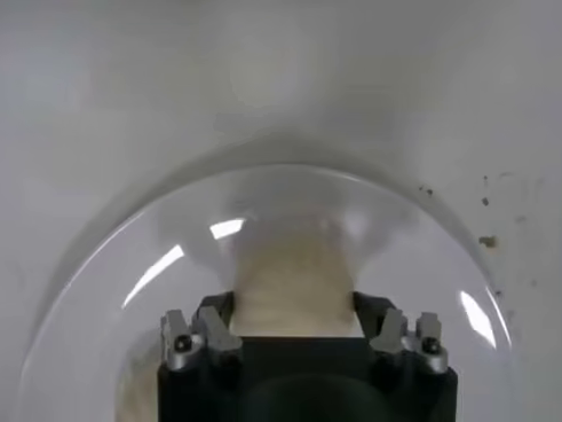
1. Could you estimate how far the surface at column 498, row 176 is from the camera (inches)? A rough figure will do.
Around 11 in
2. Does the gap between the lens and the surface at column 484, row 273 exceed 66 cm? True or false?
False
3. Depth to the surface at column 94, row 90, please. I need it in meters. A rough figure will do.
Around 0.25 m
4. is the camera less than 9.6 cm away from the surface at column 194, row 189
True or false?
False
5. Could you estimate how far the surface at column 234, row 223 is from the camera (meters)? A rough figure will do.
Around 0.24 m
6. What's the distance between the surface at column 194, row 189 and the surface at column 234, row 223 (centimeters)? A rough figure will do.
Around 3 cm
